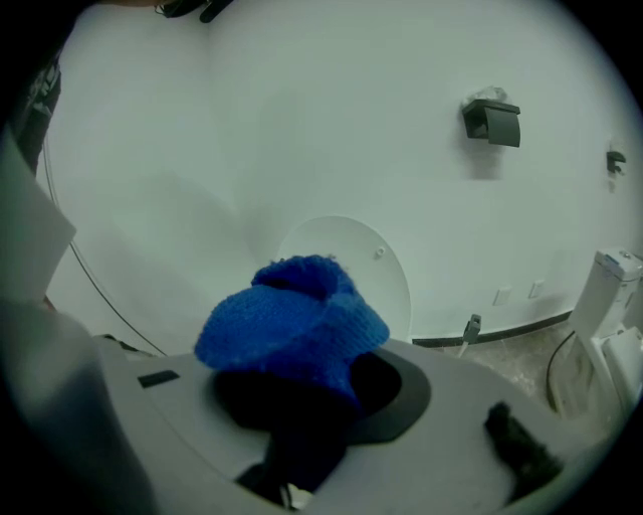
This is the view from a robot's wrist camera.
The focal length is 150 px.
Question: Tell me how far into the scene the surface at 442,341 sits, measured from the camera. Report lengths in centimeters. Round it. Format: JSON
Answer: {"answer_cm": 63}

Question: Camera distance of the surface at 346,178? Report lengths in centimeters. Round it. Format: JSON
Answer: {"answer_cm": 51}

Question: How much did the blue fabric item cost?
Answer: Can't tell from the photo

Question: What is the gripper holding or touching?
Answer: A blue fuzzy cloth or glove-like item

Question: What is the distance between the camera and the spot at 355,265? Report lengths in centimeters. Round it. Format: JSON
Answer: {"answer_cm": 34}

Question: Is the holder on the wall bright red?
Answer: No, it's dark grey or black

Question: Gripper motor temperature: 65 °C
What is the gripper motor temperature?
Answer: The gripper motor temperature is 65 °C.

